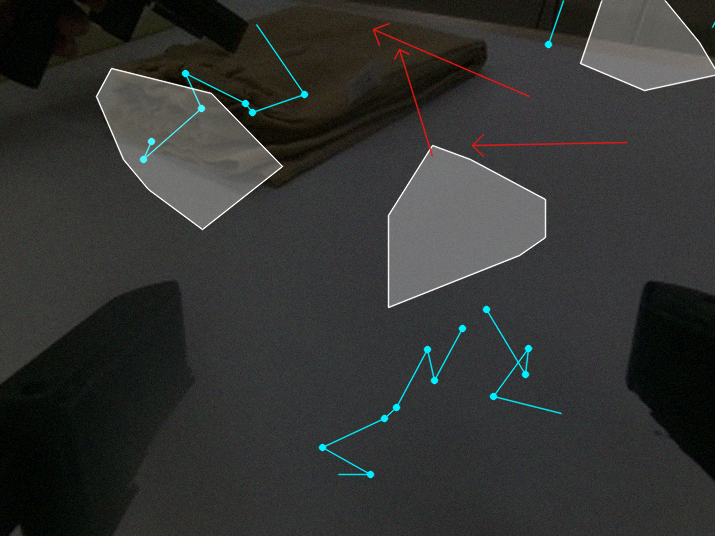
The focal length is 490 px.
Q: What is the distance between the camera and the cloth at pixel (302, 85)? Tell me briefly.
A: About 0.286 m.
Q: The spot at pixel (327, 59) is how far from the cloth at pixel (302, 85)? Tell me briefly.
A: Approximately 0.041 m.
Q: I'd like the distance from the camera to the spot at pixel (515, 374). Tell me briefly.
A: Maybe 0.162 m.
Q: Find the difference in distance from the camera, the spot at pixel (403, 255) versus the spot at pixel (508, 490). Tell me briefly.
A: 0.073 m farther.
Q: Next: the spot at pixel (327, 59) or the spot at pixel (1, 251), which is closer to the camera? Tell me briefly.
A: The spot at pixel (1, 251) is closer to the camera.
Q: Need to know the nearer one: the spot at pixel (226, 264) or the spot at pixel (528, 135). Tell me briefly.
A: The spot at pixel (226, 264), by the look of it.
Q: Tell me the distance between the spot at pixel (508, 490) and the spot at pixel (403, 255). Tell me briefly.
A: The distance is about 0.101 m.
